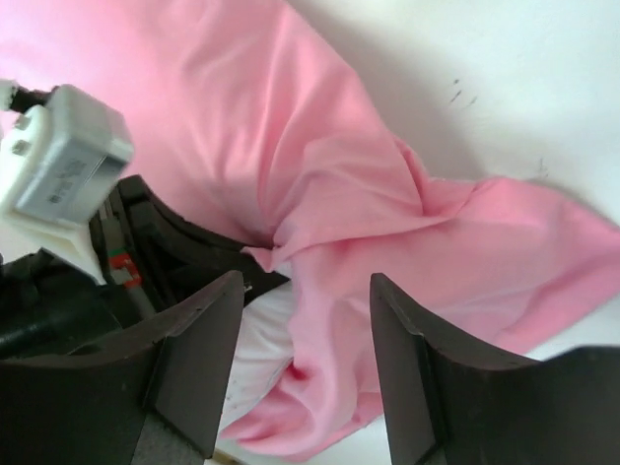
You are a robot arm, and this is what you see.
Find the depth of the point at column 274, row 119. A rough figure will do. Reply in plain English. It's 24 cm away.
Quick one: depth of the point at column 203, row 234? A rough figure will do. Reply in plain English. I'd estimate 23 cm.
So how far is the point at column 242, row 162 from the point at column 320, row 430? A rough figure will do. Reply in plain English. 17 cm or so.
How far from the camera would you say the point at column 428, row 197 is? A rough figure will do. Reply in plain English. Estimated at 24 cm.
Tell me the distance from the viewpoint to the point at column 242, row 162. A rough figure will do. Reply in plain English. Close to 24 cm.
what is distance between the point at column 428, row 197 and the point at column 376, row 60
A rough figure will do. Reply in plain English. Straight line: 16 cm.
